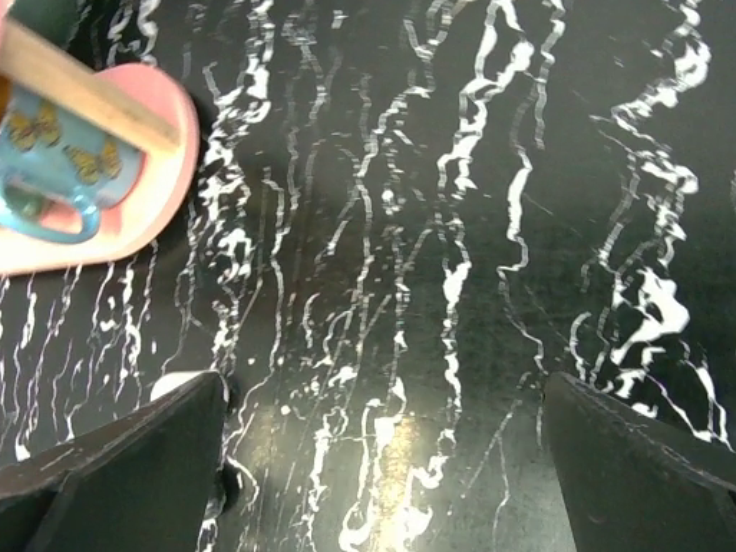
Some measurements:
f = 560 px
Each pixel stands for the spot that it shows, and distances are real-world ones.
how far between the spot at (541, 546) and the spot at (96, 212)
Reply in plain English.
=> distance from the spot at (541, 546) to the spot at (96, 212) is roughly 40.7 centimeters
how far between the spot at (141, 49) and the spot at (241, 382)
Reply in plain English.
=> distance from the spot at (141, 49) to the spot at (241, 382) is roughly 35.1 centimeters
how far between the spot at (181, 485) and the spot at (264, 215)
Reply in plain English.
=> distance from the spot at (181, 485) to the spot at (264, 215) is roughly 35.2 centimeters
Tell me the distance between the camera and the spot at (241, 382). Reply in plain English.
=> The spot at (241, 382) appears at a camera distance of 43.0 centimeters.
